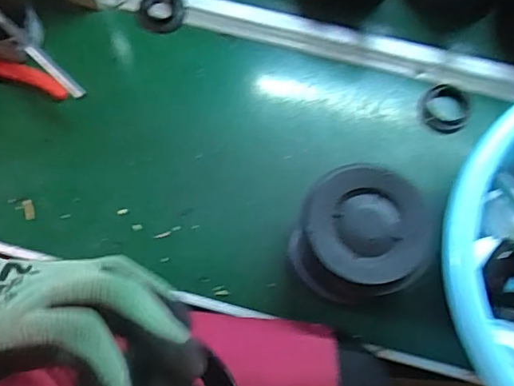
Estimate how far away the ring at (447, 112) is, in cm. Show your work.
Edge pixels: (418, 109), (470, 109)
Actual size ≈ 6.2 cm
Apparent size = 470 − 418 = 52 px
Focal length ≈ 520 px
Depth = focal length × actual size ÷ apparent size = 520 × 6.2 ÷ 52 = 62.0 cm
